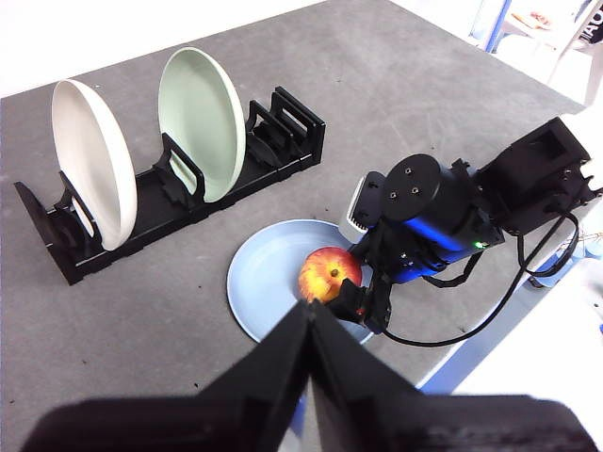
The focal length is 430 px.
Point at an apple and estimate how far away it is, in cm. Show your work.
Location: (327, 266)
Edges: (299, 289), (355, 257)
Size in the image = √((355 - 299)² + (289 - 257)²) = 64 px
Real size ≈ 7.7 cm
Depth = focal length · real size / size in the image = 430 · 7.7 / 64 = 51.7 cm
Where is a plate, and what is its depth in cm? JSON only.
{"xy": [267, 264], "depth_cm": 55.7}
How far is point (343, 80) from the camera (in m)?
0.846
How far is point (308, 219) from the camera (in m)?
0.589
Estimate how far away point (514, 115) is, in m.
0.820
